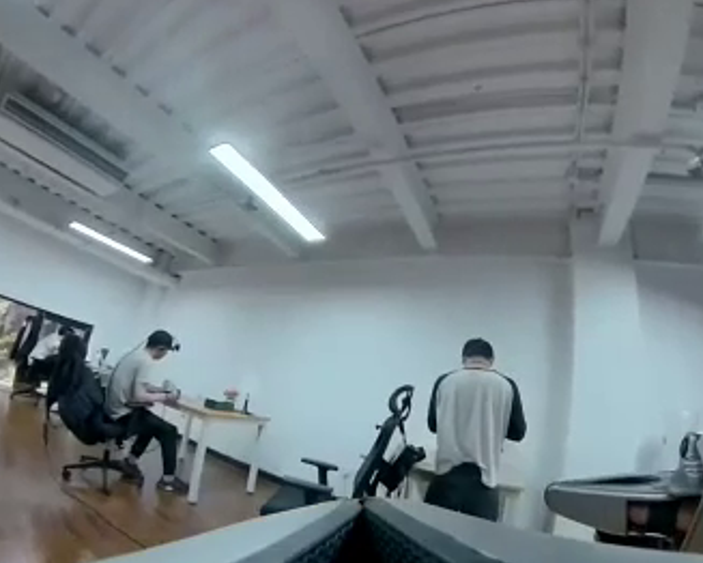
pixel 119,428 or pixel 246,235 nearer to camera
Pixel 119,428
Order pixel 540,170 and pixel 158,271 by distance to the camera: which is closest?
Pixel 540,170
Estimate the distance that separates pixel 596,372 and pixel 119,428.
3.43 m
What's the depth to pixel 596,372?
1.91 m
